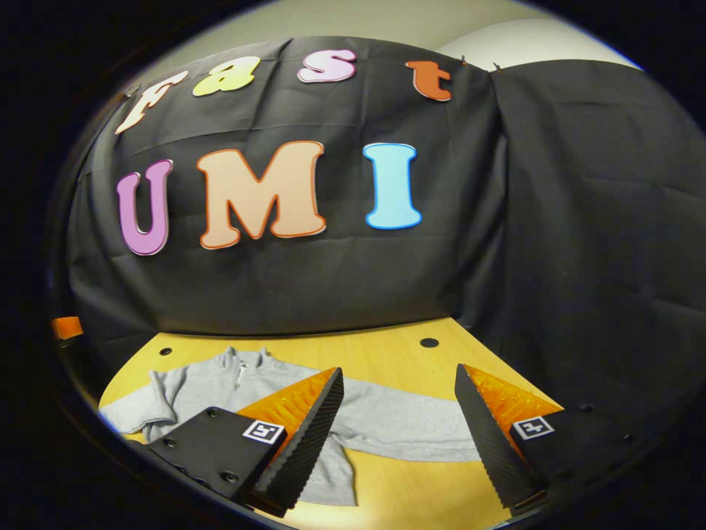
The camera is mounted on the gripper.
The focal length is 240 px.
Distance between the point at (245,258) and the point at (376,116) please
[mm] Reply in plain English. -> The point at (376,116) lies at a distance from the point at (245,258) of about 650 mm.
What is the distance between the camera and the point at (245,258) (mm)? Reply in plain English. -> Along the camera's viewing axis, the point at (245,258) is 626 mm out.
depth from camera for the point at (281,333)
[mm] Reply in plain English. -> Judging by eye, the point at (281,333) is 692 mm from the camera.
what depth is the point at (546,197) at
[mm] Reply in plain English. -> Looking through the camera, the point at (546,197) is about 612 mm away.
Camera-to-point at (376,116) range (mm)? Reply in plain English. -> The estimated depth of the point at (376,116) from the camera is 644 mm.
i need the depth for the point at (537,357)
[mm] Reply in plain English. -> The range from the camera to the point at (537,357) is 656 mm.
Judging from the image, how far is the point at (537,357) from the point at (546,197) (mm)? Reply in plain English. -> Going straight from the point at (537,357) to the point at (546,197) covers 718 mm.
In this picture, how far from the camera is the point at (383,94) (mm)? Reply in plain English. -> The distance from the camera to the point at (383,94) is 640 mm.
